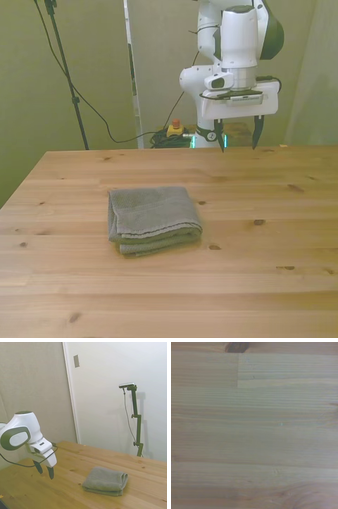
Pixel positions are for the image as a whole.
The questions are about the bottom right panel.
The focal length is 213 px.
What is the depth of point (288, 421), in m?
0.26
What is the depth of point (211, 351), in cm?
27.8
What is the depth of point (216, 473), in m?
0.25
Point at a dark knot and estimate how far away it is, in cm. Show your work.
Location: (236, 347)
Edges: (225, 347), (248, 347)
Size in the image = 248 − 225 = 23 px
Actual size ≈ 3.0 cm
Depth = focal length × actual size / size in the image = 213 × 3.0 / 23 = 27.8 cm
